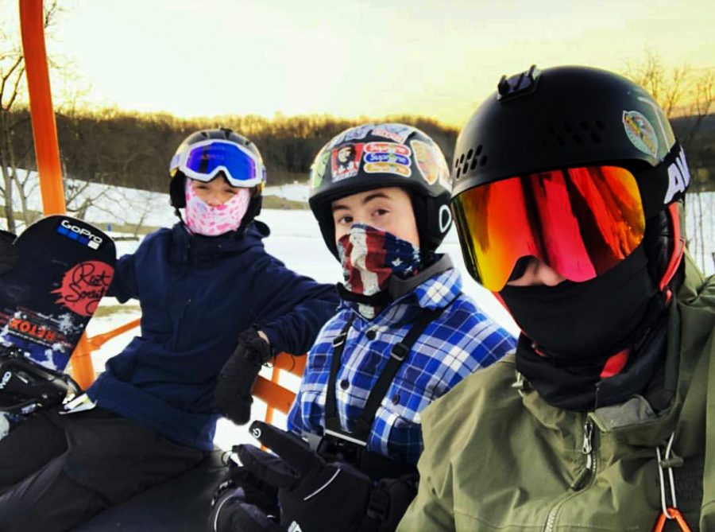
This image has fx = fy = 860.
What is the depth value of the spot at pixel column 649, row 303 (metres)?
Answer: Approx. 1.10 meters.
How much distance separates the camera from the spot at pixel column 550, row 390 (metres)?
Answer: Approx. 1.13 meters.
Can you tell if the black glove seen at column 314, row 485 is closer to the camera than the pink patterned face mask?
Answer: Yes.
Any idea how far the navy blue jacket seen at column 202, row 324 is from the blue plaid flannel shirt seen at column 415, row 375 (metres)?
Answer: Approx. 0.68 meters.
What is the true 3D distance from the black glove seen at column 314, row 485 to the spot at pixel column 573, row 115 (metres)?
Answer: Approx. 0.67 meters.
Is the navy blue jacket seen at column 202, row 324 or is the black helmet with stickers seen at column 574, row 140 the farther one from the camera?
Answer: The navy blue jacket.
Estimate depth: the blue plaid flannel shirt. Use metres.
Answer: Approx. 1.43 meters.
